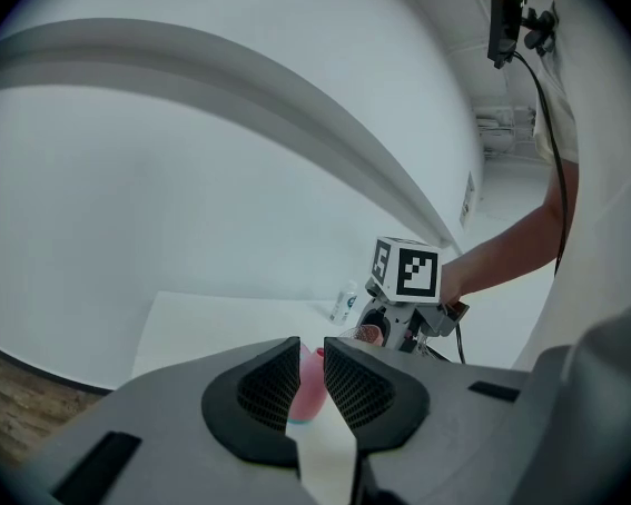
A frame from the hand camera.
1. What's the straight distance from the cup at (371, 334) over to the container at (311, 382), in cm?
About 12.2 cm.
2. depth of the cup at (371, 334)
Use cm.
About 21.8 cm.
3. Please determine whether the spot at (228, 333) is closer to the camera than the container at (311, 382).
No.
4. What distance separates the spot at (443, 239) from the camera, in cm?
About 159.2 cm.
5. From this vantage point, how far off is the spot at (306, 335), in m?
About 0.503 m.
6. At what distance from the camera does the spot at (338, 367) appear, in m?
About 0.085 m.
